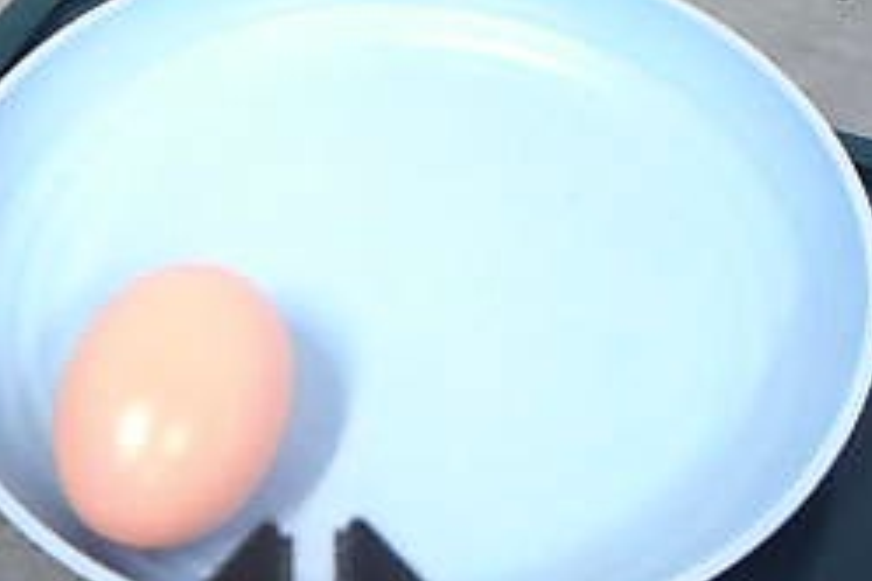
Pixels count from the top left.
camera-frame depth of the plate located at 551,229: 14 in
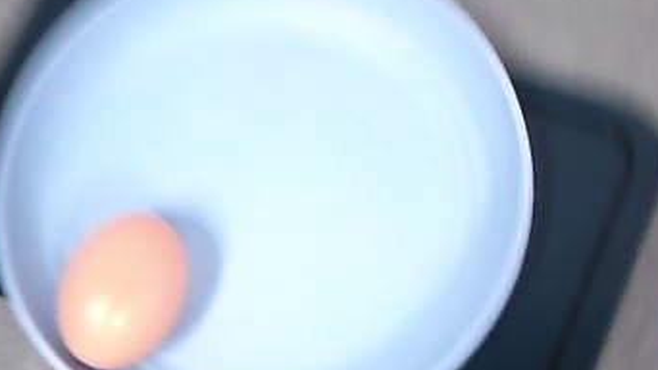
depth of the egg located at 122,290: 12 in
